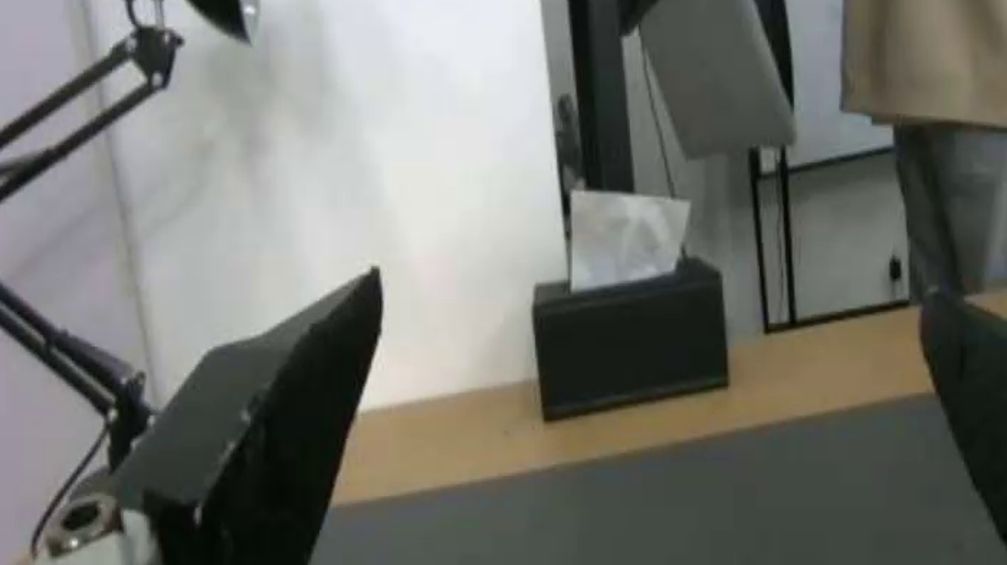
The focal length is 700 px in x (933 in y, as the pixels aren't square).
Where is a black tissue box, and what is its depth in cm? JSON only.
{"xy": [630, 342], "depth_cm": 72.4}
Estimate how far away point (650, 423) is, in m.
0.69
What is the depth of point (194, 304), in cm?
86.8
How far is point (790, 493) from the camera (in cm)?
51.7
